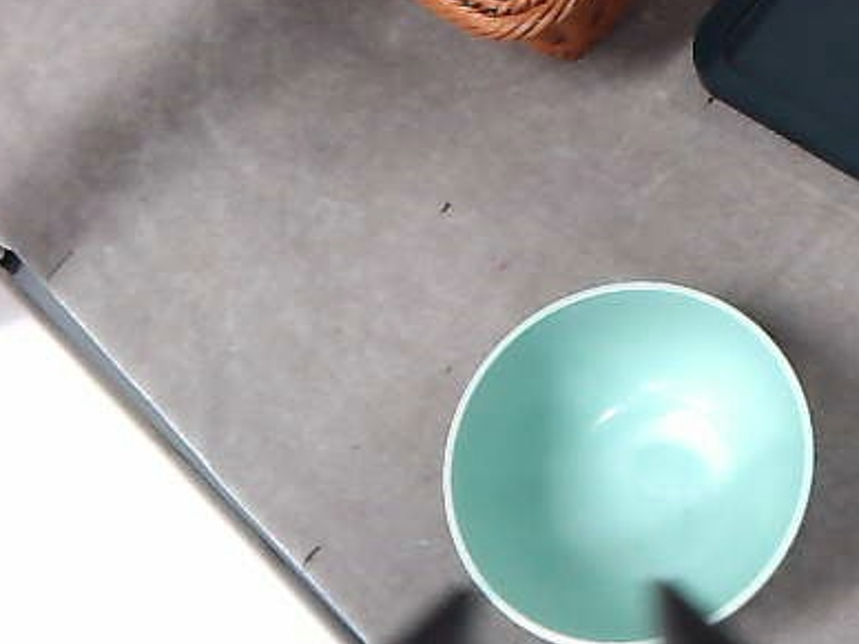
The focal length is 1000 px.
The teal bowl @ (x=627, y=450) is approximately 0.118 m in width.
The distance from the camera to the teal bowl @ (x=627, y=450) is 0.365 m.
